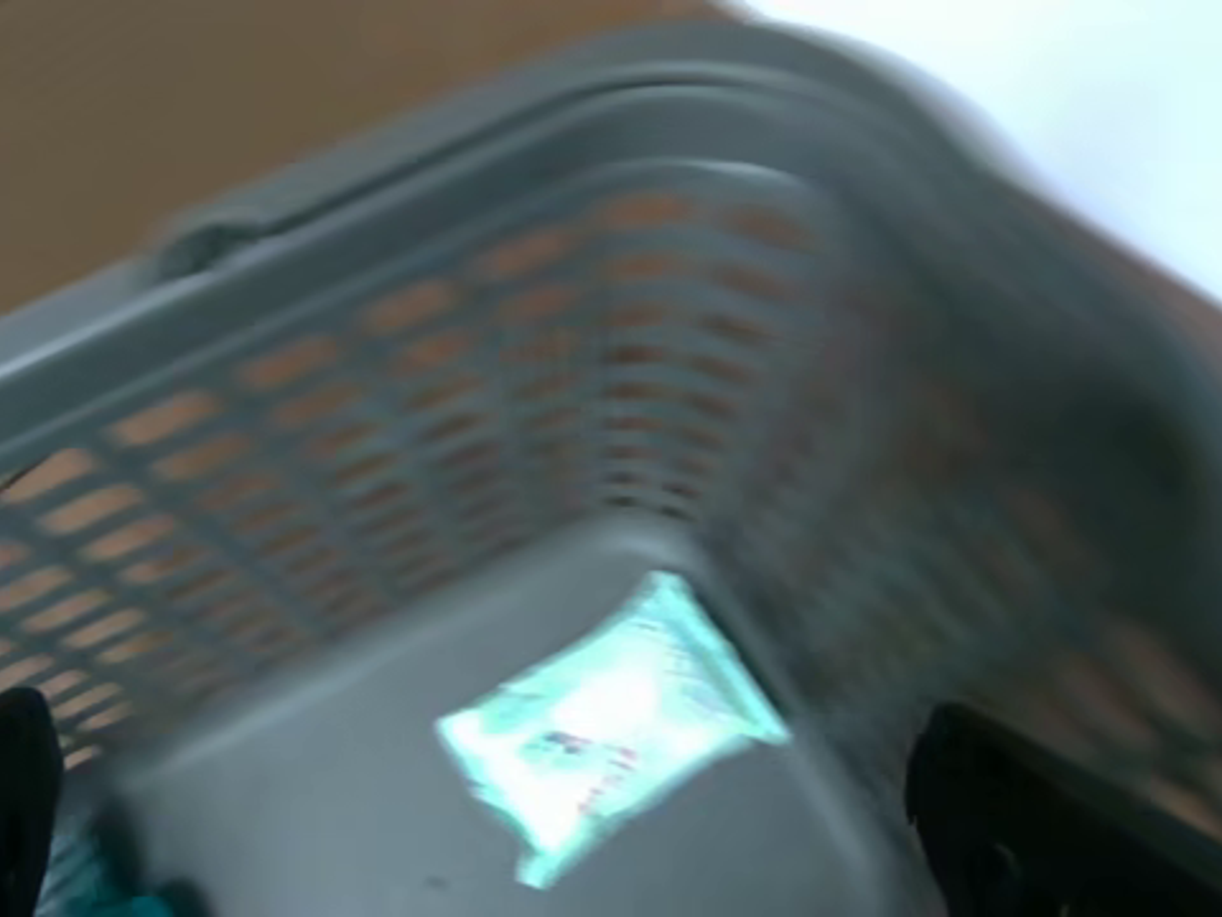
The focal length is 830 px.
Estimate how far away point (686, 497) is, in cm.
36.4
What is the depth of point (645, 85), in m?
0.187
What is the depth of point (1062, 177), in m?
0.480
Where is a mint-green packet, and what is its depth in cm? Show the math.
Pixel: (614, 729)
Edges: (482, 801), (731, 648)
Apparent span = sqrt((731 - 482)**2 + (801 - 648)**2) = 292 px
Physical span ~ 13.1 cm
Distance from the camera = focal length * physical span / apparent span = 830 * 13.1 / 292 = 37.2 cm
